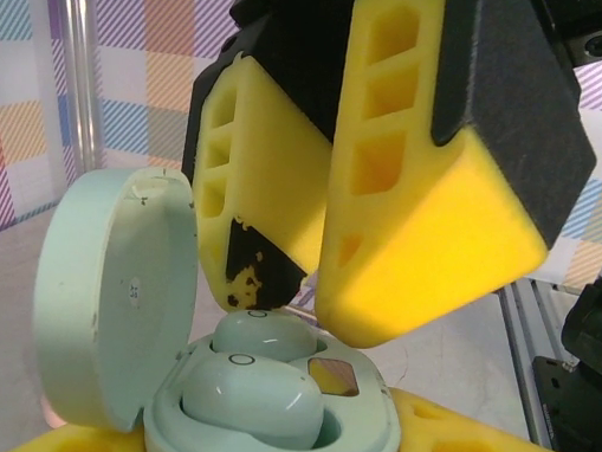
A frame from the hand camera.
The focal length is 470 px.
The camera is separated from point column 150, row 341 by 7.6 cm.
distance from point column 64, row 111 to point column 150, row 341 is roughly 83.9 cm
The photo places point column 263, row 5 at a depth of 12.2 cm.
Seen from the camera, point column 428, row 440 lies at a depth of 6.6 cm.
Point column 201, row 388 lies at roughly 6.4 cm from the camera.
In camera coordinates, point column 474, row 417 has a depth of 43.9 cm.
The distance from the camera to point column 64, row 111 minus the distance to point column 280, row 214 comes out to 67.6 cm.
Point column 263, row 5 lies at a distance from point column 474, row 417 of about 43.2 cm.
